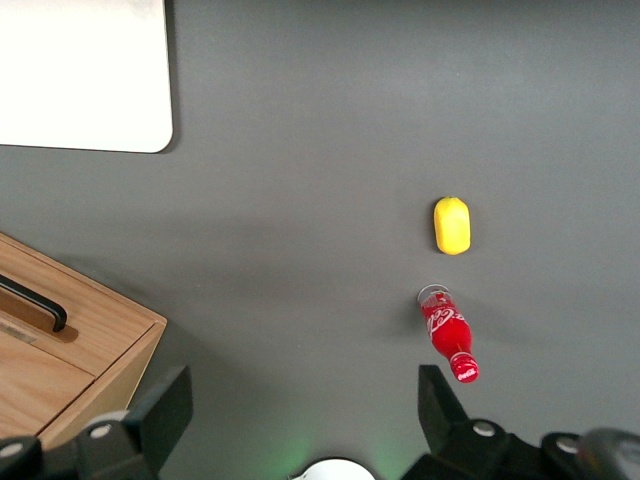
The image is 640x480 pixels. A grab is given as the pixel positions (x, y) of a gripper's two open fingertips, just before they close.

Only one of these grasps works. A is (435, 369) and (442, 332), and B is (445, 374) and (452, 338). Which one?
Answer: B

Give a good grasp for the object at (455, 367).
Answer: [[440, 364], [479, 349]]

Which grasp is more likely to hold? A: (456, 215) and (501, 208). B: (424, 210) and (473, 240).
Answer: B

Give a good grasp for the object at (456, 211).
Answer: [[426, 226], [471, 221]]

